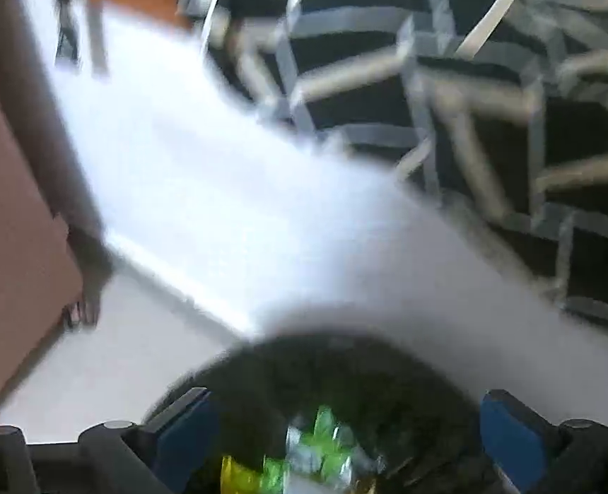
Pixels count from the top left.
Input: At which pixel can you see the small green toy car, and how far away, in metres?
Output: No small green toy car visible
Input: I want to know how far the surface at [496, 300] is from the surface at [56, 114]. (Unit: metres) Number only.
Output: 0.583
